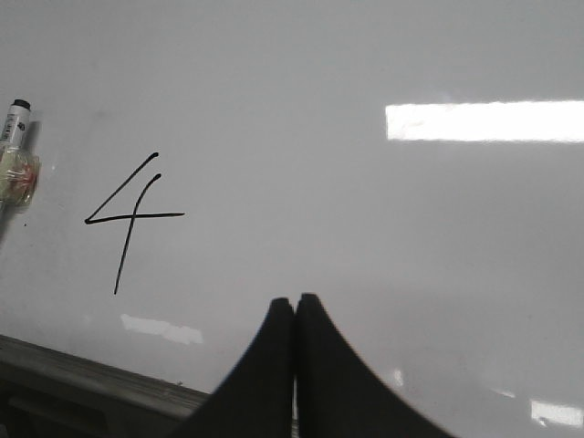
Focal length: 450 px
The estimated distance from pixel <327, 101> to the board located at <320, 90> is 0.011 meters.
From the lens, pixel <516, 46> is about 0.290 meters away.
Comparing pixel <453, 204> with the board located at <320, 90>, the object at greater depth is the board located at <320, 90>.
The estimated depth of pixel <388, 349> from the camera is 0.265 meters.
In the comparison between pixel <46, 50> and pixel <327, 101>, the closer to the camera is pixel <327, 101>.
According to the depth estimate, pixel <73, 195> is 0.384 meters from the camera.
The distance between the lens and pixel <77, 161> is 0.394 meters.
